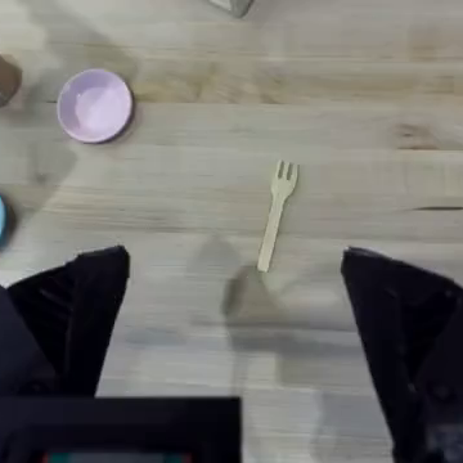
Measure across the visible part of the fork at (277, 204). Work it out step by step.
Actual size: about 11.1 cm
Edge pixels: (261, 271), (289, 162)
Size in the image = sqrt((289 - 261)^2 + (271 - 162)^2) = 113 px
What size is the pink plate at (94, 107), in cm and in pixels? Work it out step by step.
Actual size: about 7.8 cm
Edge pixels: (58, 106), (131, 106)
Size in the image = 131 - 58 = 73 px
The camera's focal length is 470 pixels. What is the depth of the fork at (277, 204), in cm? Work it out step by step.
Distance from the camera = focal length * actual size / size in the image = 470 * 11.1 / 113 = 46.2 cm
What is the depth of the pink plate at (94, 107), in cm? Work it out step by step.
Distance from the camera = focal length * actual size / size in the image = 470 * 7.8 / 73 = 50.2 cm
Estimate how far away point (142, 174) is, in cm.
48.3
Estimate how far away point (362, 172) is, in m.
0.464
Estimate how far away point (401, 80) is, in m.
0.473
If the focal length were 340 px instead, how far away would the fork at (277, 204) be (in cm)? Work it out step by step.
Distance from the camera = focal length * actual size / size in the image = 340 * 11.1 / 113 = 33.4 cm
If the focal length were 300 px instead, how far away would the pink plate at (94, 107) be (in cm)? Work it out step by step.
Distance from the camera = focal length * actual size / size in the image = 300 * 7.8 / 73 = 32.1 cm
